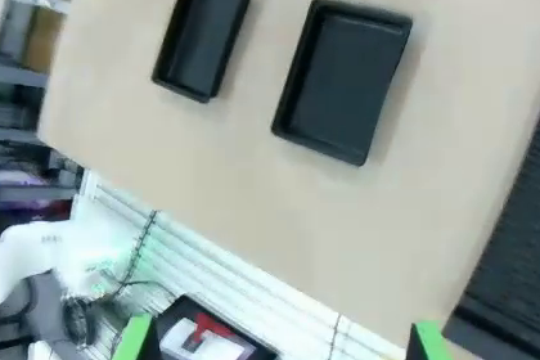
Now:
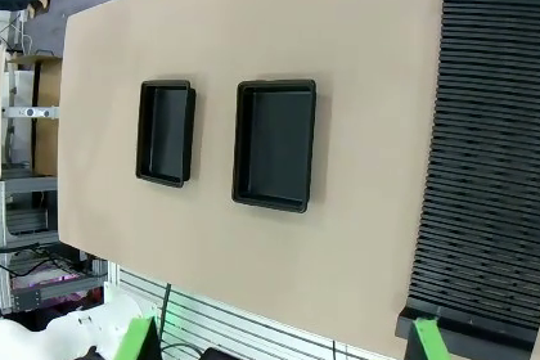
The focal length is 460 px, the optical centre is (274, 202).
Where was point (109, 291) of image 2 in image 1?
[79, 207]
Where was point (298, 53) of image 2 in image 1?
out of view
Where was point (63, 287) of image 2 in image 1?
[25, 192]
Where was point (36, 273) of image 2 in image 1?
[0, 171]
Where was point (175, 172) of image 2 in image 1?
[202, 85]
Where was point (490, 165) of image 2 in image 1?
out of view
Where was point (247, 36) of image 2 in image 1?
out of view
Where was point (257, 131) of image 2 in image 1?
[321, 60]
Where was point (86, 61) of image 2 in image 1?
out of view
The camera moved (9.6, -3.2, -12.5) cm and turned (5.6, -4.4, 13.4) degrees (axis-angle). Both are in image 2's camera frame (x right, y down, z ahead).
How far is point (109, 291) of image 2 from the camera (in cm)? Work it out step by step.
Match in image 1: (79, 207)
Lens distortion: too large to triangulate
Estimated depth ≈ 122.6 cm
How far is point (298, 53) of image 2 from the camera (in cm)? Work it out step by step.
Match in image 1: out of view, so can't triangulate
Estimated depth ≈ 67.2 cm
